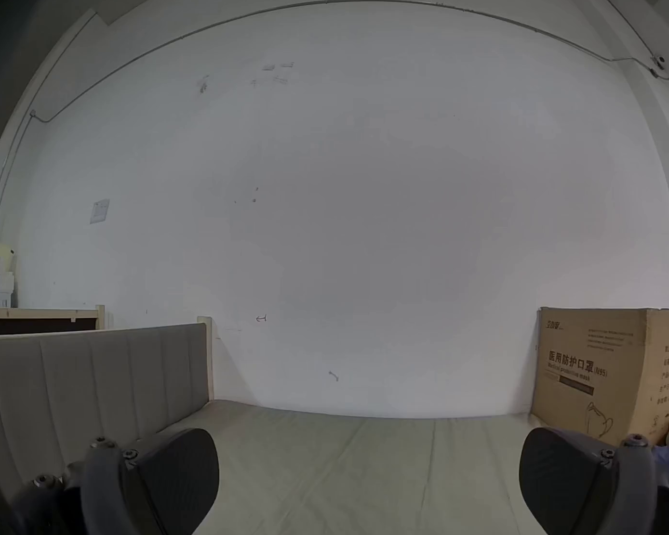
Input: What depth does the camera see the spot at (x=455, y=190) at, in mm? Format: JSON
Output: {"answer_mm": 1120}
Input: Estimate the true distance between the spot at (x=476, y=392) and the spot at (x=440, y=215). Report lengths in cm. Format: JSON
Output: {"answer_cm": 79}
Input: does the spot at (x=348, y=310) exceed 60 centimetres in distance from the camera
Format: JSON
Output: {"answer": true}
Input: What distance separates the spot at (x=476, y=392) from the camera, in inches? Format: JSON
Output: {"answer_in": 39}
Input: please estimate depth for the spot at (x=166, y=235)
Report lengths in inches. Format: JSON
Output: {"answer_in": 52}
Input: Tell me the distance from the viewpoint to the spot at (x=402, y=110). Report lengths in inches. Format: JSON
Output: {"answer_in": 48}
